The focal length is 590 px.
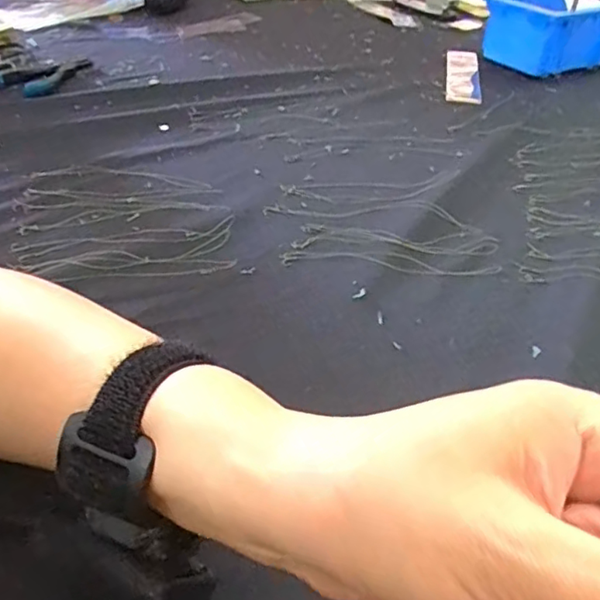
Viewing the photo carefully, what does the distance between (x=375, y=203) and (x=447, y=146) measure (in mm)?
142

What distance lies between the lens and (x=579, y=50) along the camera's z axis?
75.1 centimetres

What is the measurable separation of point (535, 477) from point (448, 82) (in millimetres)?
659

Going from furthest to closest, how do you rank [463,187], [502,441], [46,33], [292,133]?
1. [46,33]
2. [292,133]
3. [463,187]
4. [502,441]

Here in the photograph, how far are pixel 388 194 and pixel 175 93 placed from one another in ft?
0.985

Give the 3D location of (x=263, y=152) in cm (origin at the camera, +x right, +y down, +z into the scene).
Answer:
(-3.5, -14.1, 56.5)

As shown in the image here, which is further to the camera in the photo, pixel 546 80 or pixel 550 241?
pixel 546 80

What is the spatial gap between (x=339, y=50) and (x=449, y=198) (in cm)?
40.4

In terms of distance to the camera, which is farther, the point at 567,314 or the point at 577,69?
the point at 577,69

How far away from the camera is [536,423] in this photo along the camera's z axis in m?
0.151

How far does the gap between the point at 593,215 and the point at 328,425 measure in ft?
1.340

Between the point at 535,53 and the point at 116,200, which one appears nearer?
the point at 116,200

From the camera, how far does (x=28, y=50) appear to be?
0.749 metres

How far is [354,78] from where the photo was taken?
2.392ft

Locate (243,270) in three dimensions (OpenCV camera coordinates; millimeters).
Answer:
(-40, -21, 416)

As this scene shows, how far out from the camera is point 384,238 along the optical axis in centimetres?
45.1

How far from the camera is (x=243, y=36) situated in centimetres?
85.5

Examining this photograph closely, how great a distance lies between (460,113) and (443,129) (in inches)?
2.25

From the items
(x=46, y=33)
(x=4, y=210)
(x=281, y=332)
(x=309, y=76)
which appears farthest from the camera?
(x=46, y=33)

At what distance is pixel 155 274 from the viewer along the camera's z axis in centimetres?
40.8

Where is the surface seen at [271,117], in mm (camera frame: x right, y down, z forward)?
(-30, -193, 625)

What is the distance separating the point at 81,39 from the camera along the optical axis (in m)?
0.816

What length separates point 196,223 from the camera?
45.6 cm
